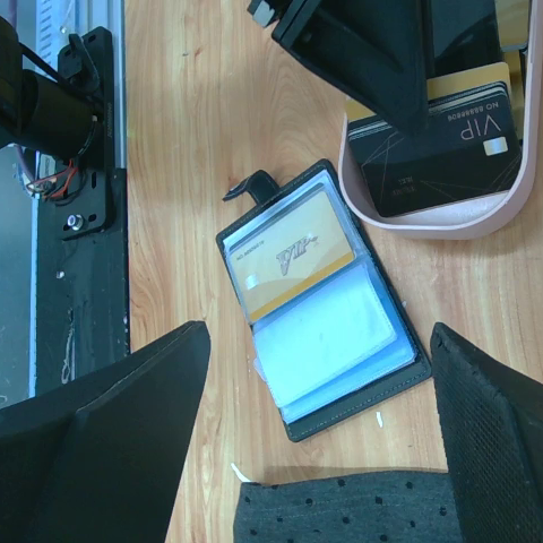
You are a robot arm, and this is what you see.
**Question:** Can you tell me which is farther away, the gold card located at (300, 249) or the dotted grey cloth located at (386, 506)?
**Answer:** the gold card

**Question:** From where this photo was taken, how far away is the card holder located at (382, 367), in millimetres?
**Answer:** 279 mm

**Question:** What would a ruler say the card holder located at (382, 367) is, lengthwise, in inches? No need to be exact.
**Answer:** 7 in

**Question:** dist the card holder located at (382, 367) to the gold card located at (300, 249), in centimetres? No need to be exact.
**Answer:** 9 cm

